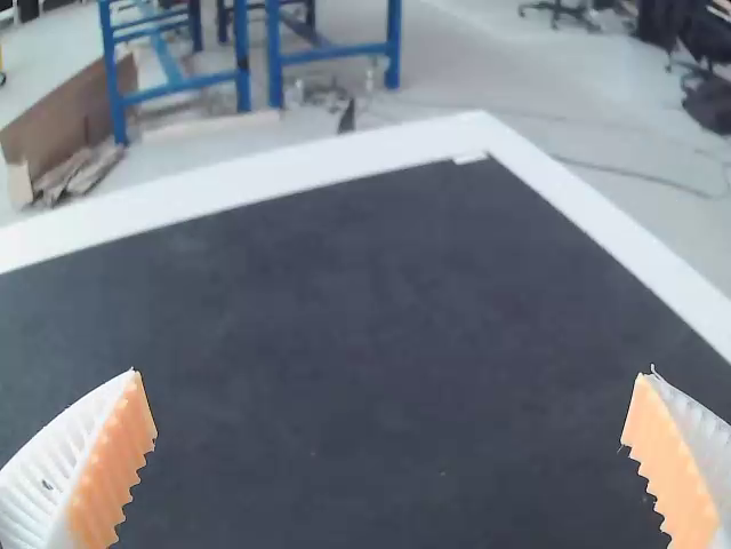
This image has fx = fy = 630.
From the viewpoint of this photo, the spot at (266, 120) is 305.0 cm away.
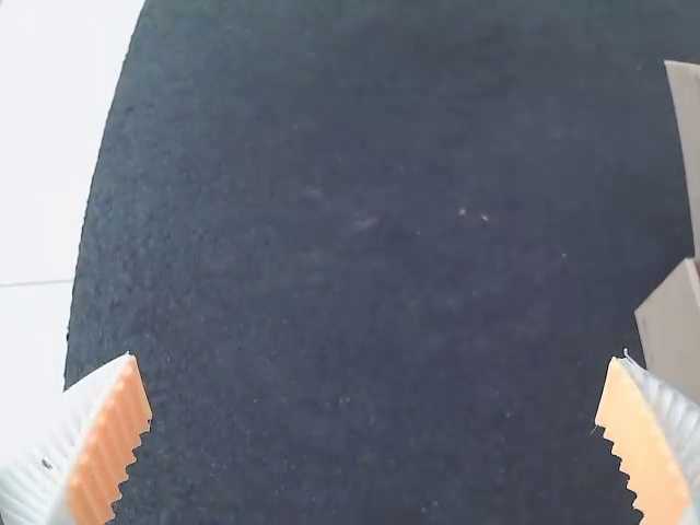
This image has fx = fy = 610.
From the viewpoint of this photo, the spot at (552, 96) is 48.0 cm away.
